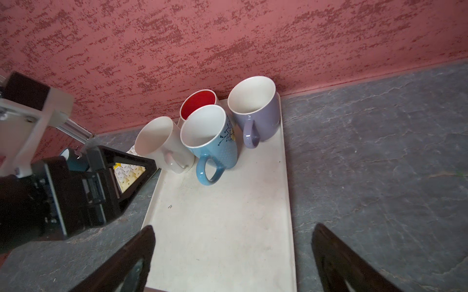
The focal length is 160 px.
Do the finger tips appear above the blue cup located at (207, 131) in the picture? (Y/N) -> N.
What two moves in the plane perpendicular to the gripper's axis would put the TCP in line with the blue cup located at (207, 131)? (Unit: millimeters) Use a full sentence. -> To line the gripper up with the blue cup located at (207, 131) in its own frame, it should move 40 mm left and 32 mm down.
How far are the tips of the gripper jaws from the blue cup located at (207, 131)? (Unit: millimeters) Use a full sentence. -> Measured at the fingertips, my distance to the blue cup located at (207, 131) is 223 mm.
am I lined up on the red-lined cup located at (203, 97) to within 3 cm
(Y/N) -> N
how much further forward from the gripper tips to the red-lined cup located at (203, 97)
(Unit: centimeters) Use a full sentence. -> The approach depth from the fingertips to the red-lined cup located at (203, 97) is about 30.6 cm.
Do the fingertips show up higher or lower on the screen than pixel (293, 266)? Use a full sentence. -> In the photo, the fingertips appear higher than pixel (293, 266).
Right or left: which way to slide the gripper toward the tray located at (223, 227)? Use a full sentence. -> With respect to the fingers, the tray located at (223, 227) is located on the left.
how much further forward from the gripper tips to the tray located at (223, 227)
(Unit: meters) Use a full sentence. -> Ignoring sideways offset, the tray located at (223, 227) is ahead of the fingertips along the gripper's pointing direction by 0.119 m.
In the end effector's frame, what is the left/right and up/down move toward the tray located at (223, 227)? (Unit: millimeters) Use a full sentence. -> The sideways and vertical offset from the gripper's axis to the tray located at (223, 227) is 10 mm left and 151 mm down.
